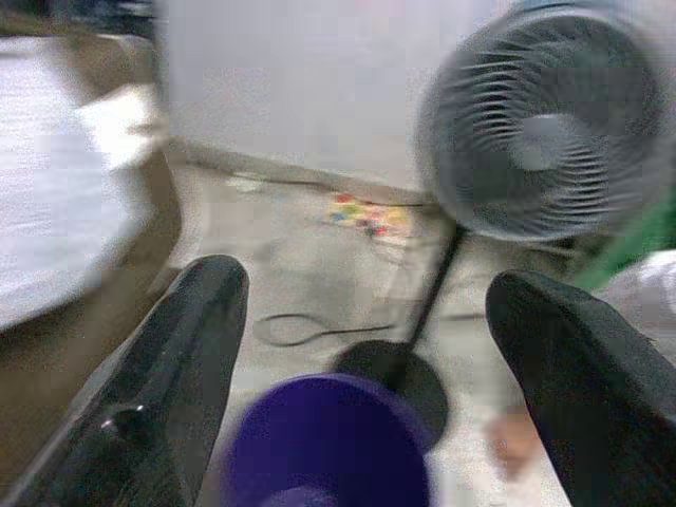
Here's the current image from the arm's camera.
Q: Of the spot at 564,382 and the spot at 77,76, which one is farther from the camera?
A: spot at 77,76
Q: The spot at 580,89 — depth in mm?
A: 452
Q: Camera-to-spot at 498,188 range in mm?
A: 518
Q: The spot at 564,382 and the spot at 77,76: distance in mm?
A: 319
